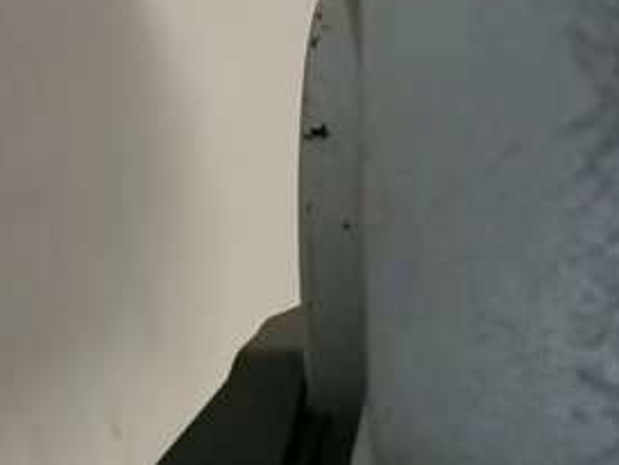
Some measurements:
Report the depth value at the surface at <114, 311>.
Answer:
179 millimetres
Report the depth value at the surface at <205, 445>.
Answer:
71 millimetres
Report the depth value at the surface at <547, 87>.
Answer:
59 millimetres
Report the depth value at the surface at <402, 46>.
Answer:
62 millimetres
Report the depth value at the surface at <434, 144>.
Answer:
60 millimetres
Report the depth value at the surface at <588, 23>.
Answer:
60 millimetres
